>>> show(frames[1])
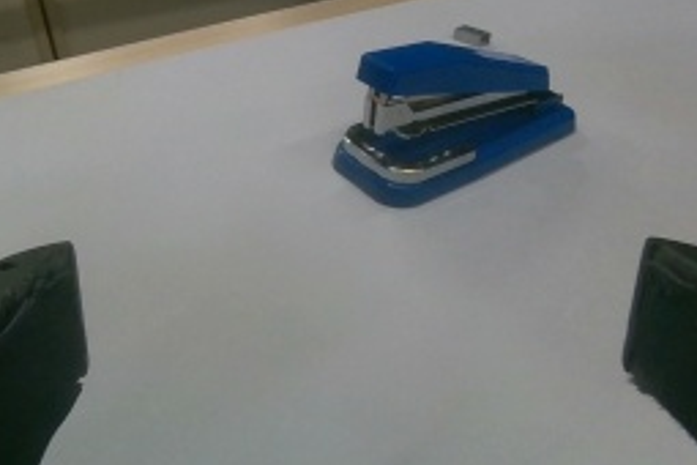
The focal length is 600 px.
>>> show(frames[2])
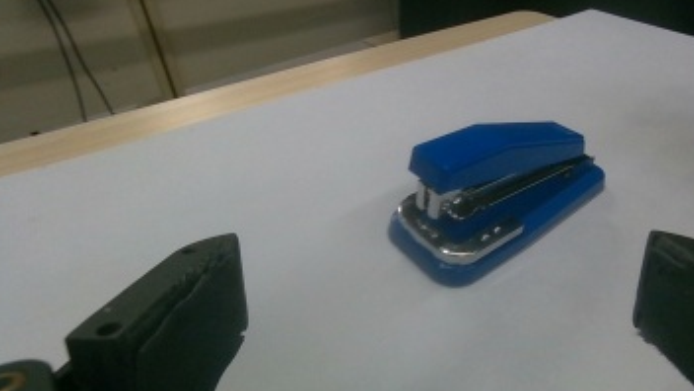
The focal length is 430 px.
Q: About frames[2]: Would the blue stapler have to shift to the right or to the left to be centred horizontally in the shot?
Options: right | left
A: left
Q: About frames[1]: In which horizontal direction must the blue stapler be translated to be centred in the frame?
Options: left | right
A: left
